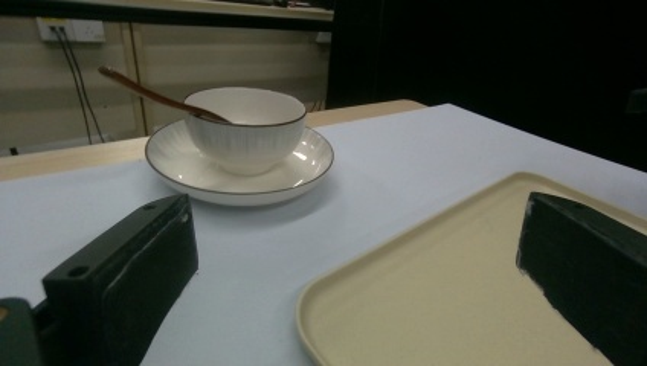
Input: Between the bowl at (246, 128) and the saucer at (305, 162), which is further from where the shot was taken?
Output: The saucer is the farther one.
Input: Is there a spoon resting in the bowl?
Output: Yes, a spoon is resting in the bowl.
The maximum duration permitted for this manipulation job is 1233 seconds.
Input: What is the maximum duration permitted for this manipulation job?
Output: The maximum permitted duration is 1233 seconds.
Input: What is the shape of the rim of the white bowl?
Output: Round.
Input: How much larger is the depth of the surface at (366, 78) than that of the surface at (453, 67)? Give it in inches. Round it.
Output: My estimate is 9 inches.
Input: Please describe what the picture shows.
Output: The picture shows a white bowl with a brown spoon on a matching saucer, next to a beige tray on a table with a white covering, with two dark gripper fingers in the foreground.
